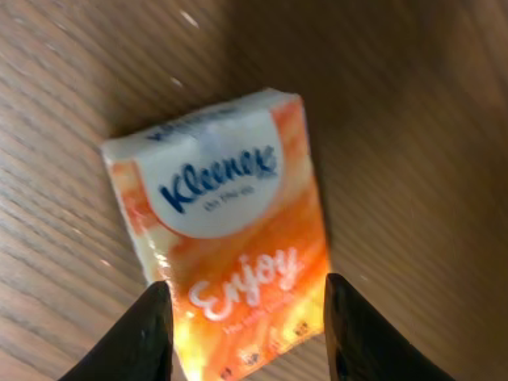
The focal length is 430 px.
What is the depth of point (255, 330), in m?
0.123
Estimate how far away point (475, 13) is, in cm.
15.6
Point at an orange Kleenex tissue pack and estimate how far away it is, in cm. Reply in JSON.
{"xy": [213, 174], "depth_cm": 10.4}
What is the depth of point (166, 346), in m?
0.086
